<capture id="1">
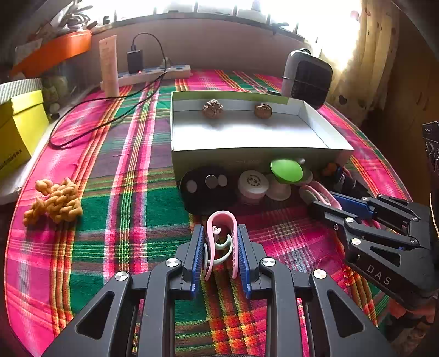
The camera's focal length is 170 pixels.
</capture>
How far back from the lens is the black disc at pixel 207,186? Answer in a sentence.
From the viewpoint of this photo, the black disc at pixel 207,186 is 13.3 cm away.
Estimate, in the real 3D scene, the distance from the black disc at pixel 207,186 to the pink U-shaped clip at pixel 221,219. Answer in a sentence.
In the real scene, the black disc at pixel 207,186 and the pink U-shaped clip at pixel 221,219 are separated by 2.9 cm, point to point.
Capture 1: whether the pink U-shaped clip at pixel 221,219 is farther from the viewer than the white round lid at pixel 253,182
No.
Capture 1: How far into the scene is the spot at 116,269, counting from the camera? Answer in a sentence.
From the look of it, the spot at 116,269 is 10.0 cm from the camera.
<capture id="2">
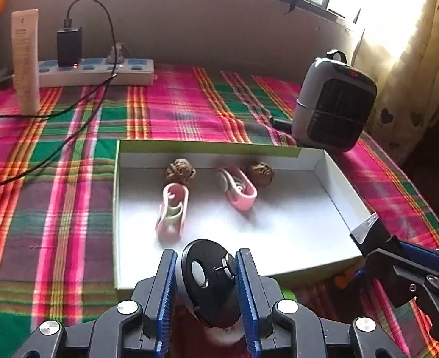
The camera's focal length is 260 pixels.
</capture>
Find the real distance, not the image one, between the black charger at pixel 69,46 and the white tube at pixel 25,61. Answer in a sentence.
The vector from the black charger at pixel 69,46 to the white tube at pixel 25,61 has a length of 12.6 cm.
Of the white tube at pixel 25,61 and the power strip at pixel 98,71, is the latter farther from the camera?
Yes.
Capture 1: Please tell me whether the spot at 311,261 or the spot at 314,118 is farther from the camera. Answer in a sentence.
Between the spot at 311,261 and the spot at 314,118, the greater distance from the camera belongs to the spot at 314,118.
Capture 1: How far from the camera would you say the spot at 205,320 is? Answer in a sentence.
The distance from the camera to the spot at 205,320 comes out to 8.7 cm.
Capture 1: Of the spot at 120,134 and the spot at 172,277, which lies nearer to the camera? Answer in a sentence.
From the camera's viewpoint, the closer of the spot at 120,134 and the spot at 172,277 is the spot at 172,277.
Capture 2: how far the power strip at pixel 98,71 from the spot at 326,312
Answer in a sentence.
The direct distance between the power strip at pixel 98,71 and the spot at 326,312 works out to 44.3 cm.
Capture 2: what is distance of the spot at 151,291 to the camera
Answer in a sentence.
The distance between the lens and the spot at 151,291 is 8.5 cm.
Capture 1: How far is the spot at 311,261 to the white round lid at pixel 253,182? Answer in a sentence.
Taking depth into account, the spot at 311,261 and the white round lid at pixel 253,182 are 8.7 cm apart.
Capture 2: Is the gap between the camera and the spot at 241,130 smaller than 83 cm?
Yes.
